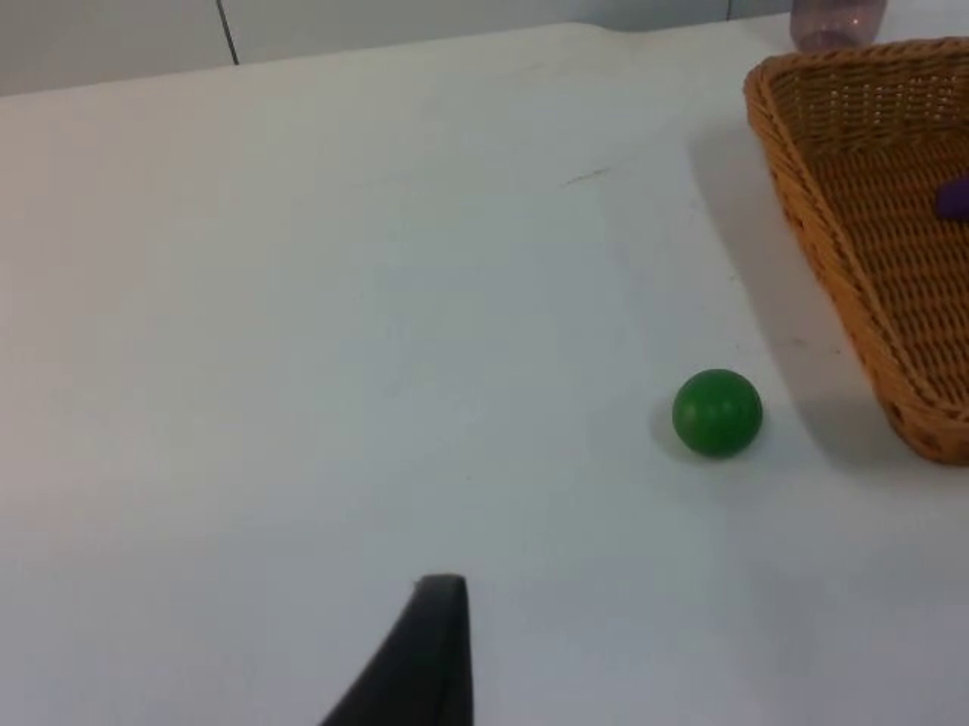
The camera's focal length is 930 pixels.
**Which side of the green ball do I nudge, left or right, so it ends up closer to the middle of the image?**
right

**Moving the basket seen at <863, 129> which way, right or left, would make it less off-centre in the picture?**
left

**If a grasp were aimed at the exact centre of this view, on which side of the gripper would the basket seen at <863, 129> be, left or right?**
right

